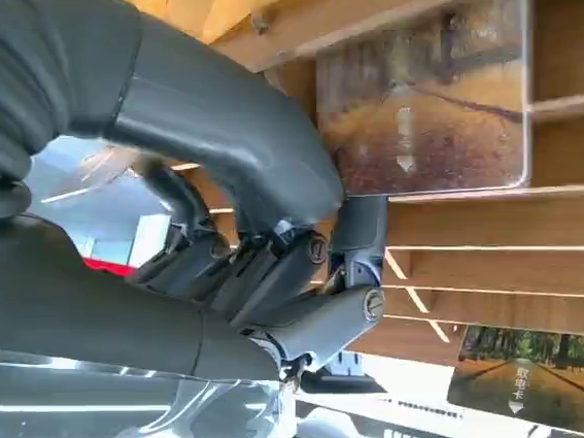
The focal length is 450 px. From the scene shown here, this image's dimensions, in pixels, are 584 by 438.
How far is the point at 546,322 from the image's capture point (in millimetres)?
169

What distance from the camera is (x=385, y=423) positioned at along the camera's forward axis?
17.483 feet

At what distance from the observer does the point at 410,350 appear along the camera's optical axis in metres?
0.228

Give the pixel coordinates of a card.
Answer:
(423, 109)

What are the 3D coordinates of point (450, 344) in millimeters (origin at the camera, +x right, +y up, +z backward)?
(78, -62, -213)

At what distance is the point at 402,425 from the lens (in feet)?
17.237

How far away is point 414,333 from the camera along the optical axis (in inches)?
8.96

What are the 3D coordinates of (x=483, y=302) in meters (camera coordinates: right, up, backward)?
(0.084, -0.037, -0.188)

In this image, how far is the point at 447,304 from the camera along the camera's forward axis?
0.655ft

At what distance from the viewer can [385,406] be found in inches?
212.61

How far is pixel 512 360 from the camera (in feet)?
0.570
